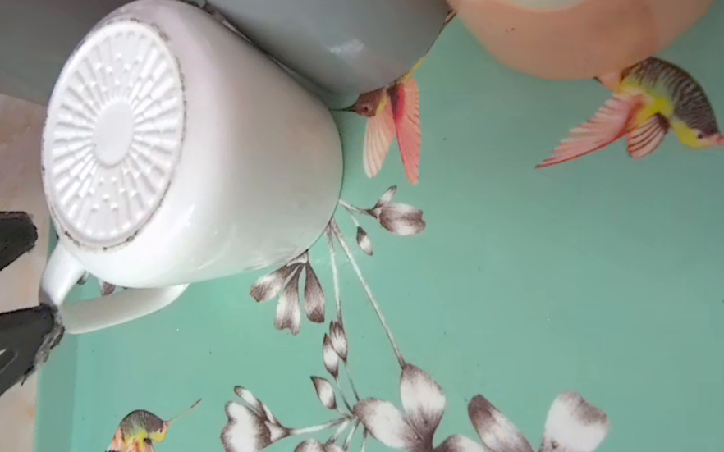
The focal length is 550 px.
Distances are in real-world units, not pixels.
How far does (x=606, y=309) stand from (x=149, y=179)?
0.514ft

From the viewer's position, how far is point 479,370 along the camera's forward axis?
0.689 feet

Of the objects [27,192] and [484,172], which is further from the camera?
[27,192]

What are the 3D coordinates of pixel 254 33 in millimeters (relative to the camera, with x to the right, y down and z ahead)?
(-39, -65, 193)

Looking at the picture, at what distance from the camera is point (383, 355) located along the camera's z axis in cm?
22.8

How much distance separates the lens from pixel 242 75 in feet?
0.604

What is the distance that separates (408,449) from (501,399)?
0.137ft

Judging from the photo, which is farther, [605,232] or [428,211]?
[428,211]

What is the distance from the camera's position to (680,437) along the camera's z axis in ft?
0.595

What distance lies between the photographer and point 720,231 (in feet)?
0.591

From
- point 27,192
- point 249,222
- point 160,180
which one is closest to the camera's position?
point 160,180

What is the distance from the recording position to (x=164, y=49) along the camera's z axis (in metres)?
0.177

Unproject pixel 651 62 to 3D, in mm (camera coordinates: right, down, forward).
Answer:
(97, -52, 192)

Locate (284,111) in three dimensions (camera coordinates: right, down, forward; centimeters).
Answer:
(-3.0, -4.0, 20.1)

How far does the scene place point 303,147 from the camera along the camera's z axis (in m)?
0.211

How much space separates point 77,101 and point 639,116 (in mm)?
199

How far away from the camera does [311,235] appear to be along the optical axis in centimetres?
23.7

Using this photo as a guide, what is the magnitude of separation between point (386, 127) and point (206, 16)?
8.5 centimetres

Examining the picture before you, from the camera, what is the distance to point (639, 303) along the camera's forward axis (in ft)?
0.618

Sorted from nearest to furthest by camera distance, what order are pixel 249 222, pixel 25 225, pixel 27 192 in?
pixel 249 222, pixel 25 225, pixel 27 192

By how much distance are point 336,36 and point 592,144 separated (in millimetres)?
97

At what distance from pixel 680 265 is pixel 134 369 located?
0.256 m

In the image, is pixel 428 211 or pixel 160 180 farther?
pixel 428 211
